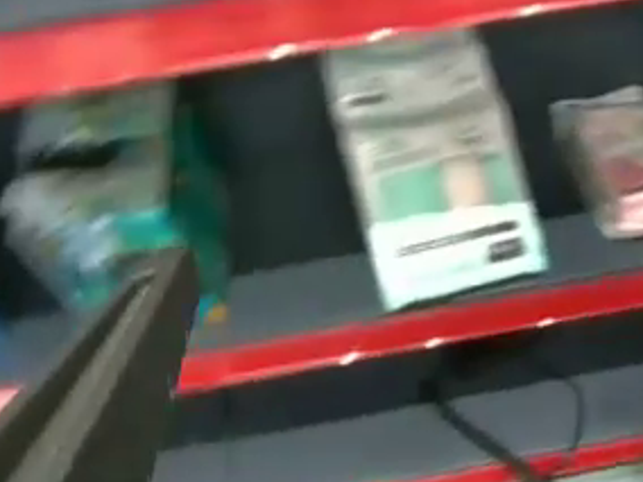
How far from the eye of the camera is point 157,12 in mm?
494

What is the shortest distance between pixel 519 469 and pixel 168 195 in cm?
67.7

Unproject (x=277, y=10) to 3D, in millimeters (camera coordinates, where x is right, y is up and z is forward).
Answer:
(-25, 144, 491)

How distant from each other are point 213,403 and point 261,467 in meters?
0.14

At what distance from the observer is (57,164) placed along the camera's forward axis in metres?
0.74

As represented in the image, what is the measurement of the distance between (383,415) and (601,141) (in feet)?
1.79

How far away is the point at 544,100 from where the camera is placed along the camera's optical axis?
38.39 inches

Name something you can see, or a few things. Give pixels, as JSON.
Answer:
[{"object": "black cable", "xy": [515, 465]}]

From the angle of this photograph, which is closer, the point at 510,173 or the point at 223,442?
the point at 510,173

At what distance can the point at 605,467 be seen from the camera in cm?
109.6

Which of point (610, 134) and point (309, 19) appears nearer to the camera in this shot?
point (309, 19)

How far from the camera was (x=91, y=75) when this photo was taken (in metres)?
0.52

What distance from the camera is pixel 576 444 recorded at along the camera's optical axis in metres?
1.08

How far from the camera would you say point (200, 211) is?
32.23 inches

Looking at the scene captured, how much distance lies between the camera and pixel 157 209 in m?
0.71

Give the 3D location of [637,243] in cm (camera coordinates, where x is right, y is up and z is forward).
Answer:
(35.4, -0.1, 79.5)

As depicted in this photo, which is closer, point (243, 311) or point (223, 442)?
point (243, 311)

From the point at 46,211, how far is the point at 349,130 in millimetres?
320
